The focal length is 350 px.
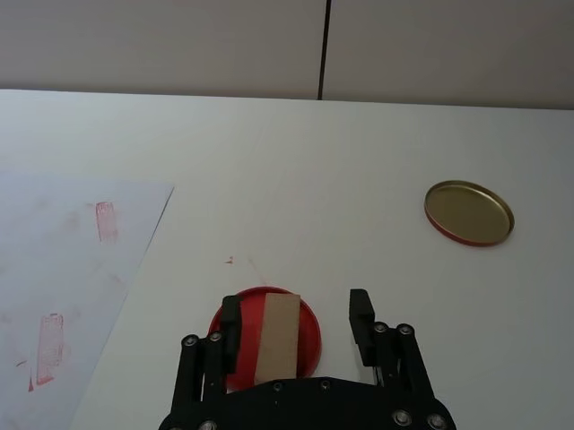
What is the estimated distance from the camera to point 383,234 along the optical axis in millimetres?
266

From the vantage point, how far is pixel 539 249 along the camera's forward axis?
25.8cm

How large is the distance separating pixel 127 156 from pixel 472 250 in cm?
29.8

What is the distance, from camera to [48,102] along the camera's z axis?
0.373 metres

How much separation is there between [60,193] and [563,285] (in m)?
0.382

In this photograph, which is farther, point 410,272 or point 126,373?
point 410,272

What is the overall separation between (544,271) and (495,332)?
7.0cm

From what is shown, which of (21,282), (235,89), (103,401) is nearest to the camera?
(103,401)

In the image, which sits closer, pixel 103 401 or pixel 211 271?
pixel 103 401

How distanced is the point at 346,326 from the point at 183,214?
0.148 m

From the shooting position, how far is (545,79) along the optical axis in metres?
0.365

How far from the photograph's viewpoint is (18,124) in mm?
347

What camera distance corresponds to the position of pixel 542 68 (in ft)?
1.172

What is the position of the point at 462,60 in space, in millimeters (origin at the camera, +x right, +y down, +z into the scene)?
(179, -157, 354)

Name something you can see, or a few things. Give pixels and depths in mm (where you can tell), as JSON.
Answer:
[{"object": "flat red disc", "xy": [310, 340], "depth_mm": 203}, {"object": "stamp", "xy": [279, 339]}, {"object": "gold round lid", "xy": [467, 211], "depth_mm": 279}]

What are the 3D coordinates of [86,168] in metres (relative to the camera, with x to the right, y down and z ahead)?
(-0.174, -0.041, 0.308)

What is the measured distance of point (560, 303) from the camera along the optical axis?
0.229 metres

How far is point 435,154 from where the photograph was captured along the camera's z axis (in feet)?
1.083
